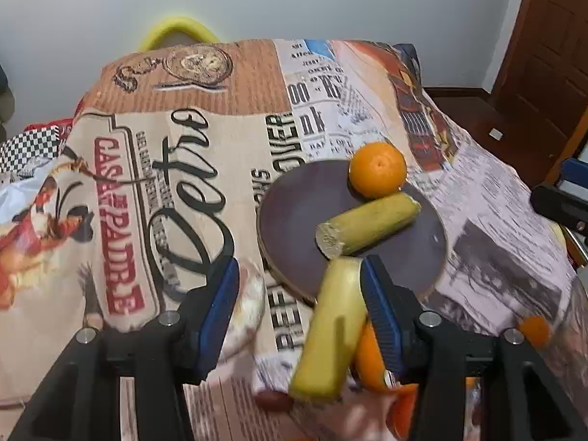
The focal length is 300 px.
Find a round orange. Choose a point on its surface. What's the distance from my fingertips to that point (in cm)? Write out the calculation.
Where the fingertips would meet: pixel (300, 263), depth ≈ 13.1 cm
Round orange: pixel (377, 170), depth ≈ 30.6 cm
Ahead = object depth - fingertip depth = 30.6 - 13.1 = 17.5 cm
Right of the fingertips ≈ 8.1 cm
Down from the fingertips ≈ -5.2 cm
Total distance = √(ahead² + right² + down²) = √(17.5² + 8.1² + (-5.2)²) = 20.0 cm
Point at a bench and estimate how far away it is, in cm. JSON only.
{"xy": [146, 184], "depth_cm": 31.4}
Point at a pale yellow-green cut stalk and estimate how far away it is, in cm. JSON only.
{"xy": [370, 223], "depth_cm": 26.7}
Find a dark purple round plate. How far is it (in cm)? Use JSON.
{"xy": [300, 222], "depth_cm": 28.9}
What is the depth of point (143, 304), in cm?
21.8
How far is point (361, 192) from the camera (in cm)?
32.0
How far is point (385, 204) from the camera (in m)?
0.282
